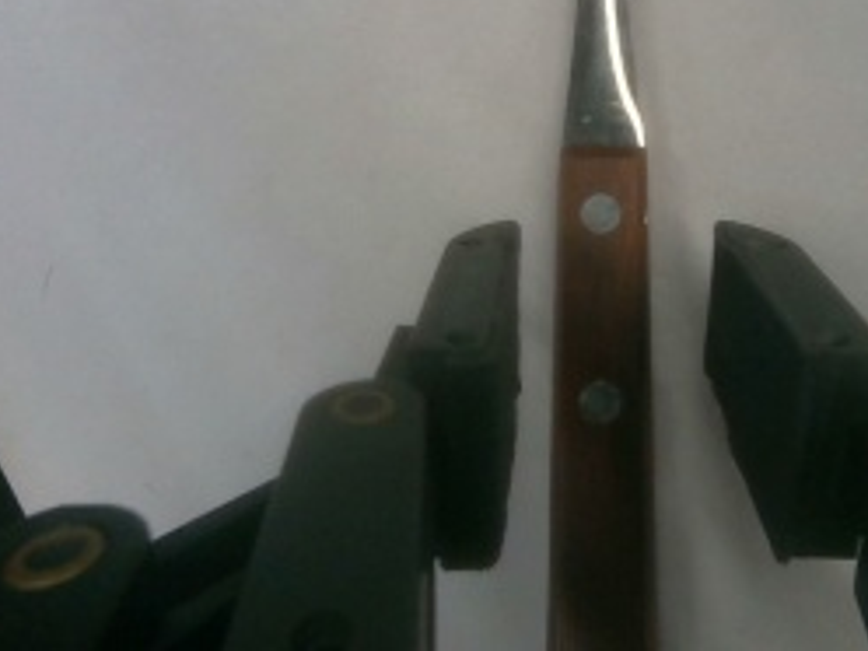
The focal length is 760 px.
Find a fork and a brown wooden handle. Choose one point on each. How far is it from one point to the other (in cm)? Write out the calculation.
Fork: pixel (607, 239), depth ≈ 9.9 cm
Brown wooden handle: pixel (603, 600), depth ≈ 8.9 cm
Gap in the image plane ≈ 4.2 cm
Depth gap = 9.9 - 8.9 = 1.0 cm
Total distance = sqrt(gap in the image plane^2 + depth gap^2) = sqrt(4.2^2 + 1.0^2) = 4.3 cm
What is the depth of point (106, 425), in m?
0.13
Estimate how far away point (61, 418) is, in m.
0.13
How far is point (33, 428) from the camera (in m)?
0.13
